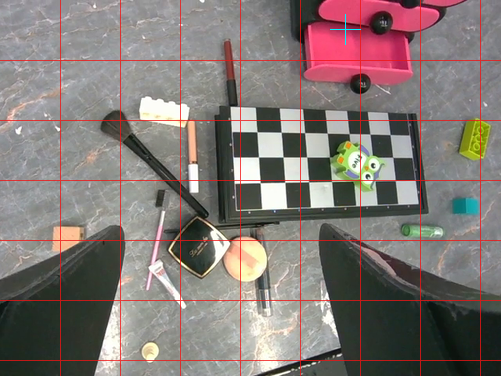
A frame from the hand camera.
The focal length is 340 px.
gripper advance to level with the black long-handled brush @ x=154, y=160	239 mm.
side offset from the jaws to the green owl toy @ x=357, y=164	189 mm to the right.
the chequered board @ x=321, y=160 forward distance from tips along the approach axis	255 mm.
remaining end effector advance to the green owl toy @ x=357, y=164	244 mm.
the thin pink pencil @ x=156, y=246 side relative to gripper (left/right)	Left.
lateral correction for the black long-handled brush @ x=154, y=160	Left.
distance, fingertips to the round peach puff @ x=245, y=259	318 mm.
